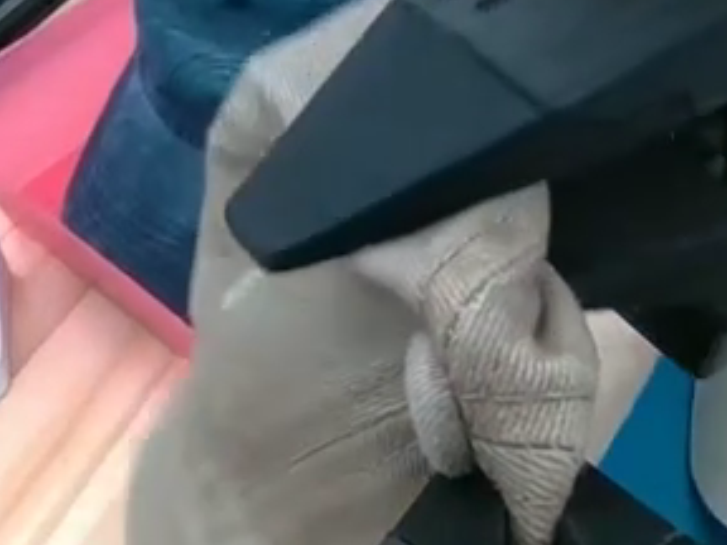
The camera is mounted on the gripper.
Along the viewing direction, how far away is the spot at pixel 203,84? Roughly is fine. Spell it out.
Thirty-five centimetres.
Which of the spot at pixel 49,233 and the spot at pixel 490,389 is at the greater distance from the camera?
The spot at pixel 49,233.
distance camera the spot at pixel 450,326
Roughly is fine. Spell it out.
Nine centimetres.
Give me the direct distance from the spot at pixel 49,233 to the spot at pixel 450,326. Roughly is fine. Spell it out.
Thirty-two centimetres.
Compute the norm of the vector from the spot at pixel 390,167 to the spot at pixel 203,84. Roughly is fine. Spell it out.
Twenty-eight centimetres.
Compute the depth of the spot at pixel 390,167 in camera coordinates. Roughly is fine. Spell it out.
Nine centimetres.
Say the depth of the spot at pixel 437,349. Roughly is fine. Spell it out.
Nine centimetres.
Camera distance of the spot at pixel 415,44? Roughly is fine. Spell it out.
Ten centimetres.
